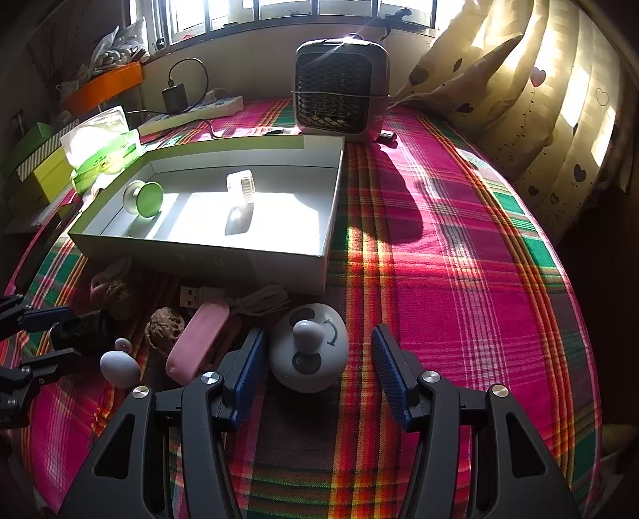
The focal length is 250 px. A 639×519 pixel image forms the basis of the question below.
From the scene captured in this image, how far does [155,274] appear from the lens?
0.15 metres

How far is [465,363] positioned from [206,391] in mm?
127

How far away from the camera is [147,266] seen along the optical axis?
0.479 ft

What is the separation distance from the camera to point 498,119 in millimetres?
359

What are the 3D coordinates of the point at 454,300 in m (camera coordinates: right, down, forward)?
(0.086, 0.020, 0.137)

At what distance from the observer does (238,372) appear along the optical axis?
7.9 centimetres

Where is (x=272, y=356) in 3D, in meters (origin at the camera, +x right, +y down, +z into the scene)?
(-0.021, 0.040, 0.105)

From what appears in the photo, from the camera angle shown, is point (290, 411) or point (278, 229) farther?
point (278, 229)

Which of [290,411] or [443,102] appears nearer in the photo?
[290,411]

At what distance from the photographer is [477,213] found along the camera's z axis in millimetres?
193

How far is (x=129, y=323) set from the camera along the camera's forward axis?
4.98 inches

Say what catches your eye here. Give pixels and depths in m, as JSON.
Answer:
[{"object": "white round gadget", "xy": [308, 346], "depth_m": 0.099}]

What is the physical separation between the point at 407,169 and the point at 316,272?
0.614 ft

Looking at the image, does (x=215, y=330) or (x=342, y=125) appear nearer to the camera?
(x=215, y=330)

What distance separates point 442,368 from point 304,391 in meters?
0.07

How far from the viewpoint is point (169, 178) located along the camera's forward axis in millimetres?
235

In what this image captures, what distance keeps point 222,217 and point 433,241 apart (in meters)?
0.17

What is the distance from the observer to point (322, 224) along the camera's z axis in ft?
0.58
